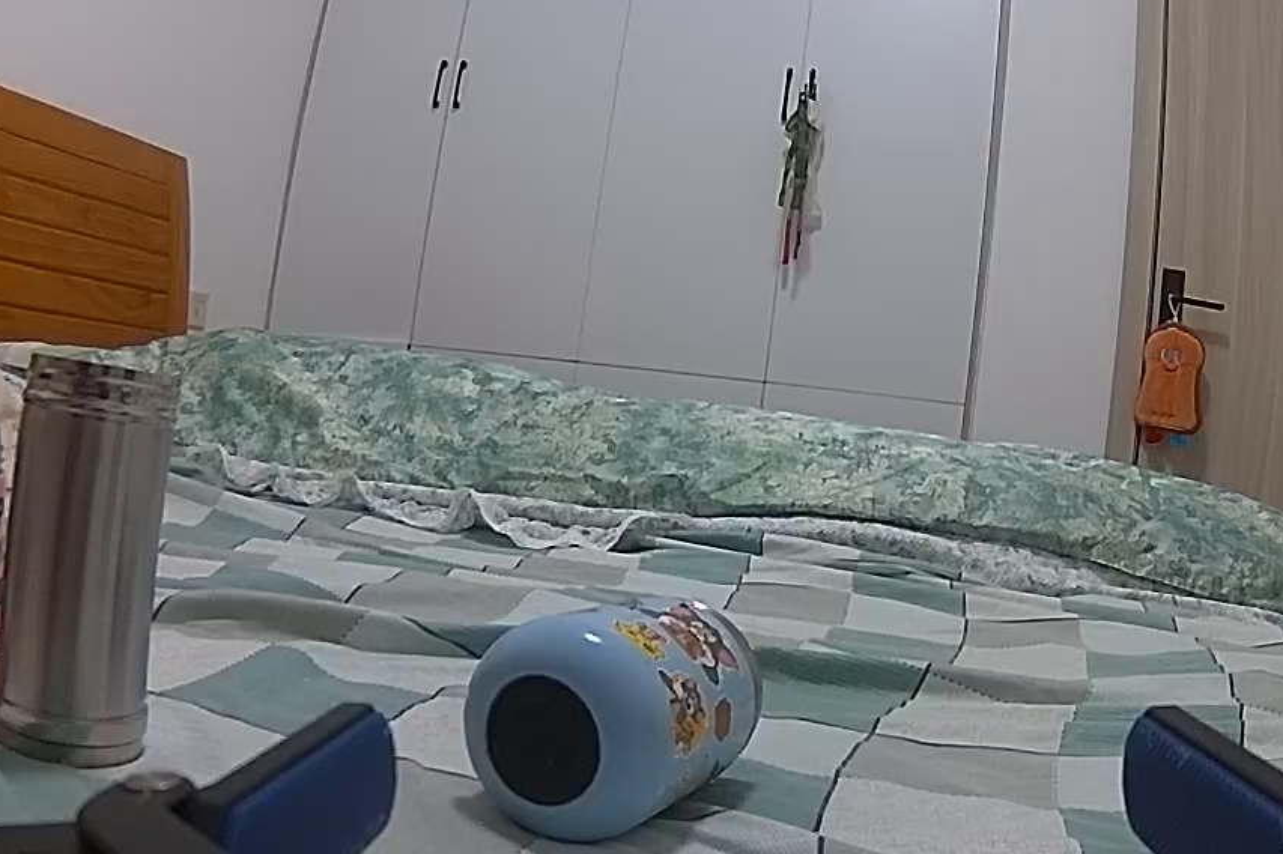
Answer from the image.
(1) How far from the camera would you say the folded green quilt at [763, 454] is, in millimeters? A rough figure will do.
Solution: 1228 mm.
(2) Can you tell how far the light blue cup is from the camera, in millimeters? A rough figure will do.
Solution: 359 mm.
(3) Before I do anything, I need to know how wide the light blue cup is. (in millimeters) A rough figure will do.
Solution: 77 mm.
